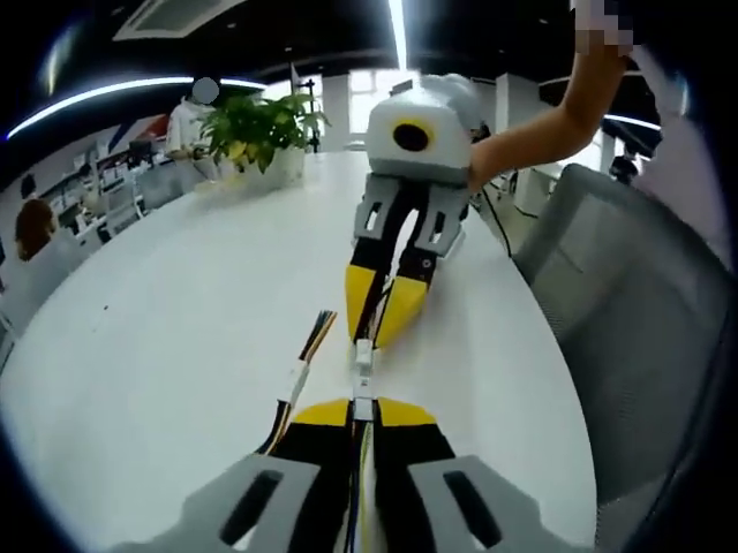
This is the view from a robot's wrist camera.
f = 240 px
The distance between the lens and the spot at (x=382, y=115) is 0.128 m.
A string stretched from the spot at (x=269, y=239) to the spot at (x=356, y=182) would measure 0.406 m.
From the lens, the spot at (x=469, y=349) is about 0.182 m away.
